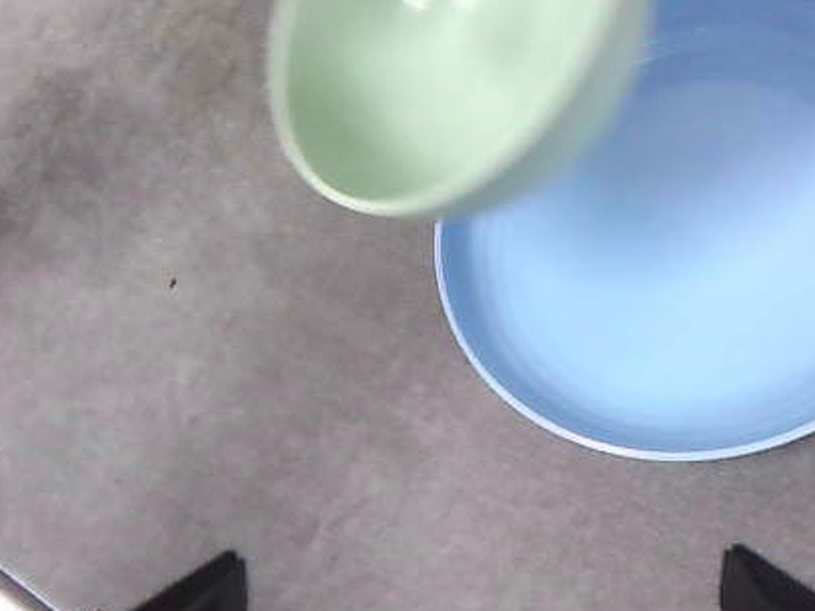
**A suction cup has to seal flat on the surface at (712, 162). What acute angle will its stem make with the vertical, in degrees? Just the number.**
7

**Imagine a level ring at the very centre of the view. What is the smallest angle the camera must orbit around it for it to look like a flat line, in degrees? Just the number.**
57

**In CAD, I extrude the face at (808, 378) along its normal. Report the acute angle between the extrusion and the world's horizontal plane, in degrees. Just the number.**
64

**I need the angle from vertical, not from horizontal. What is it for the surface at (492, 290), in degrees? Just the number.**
59

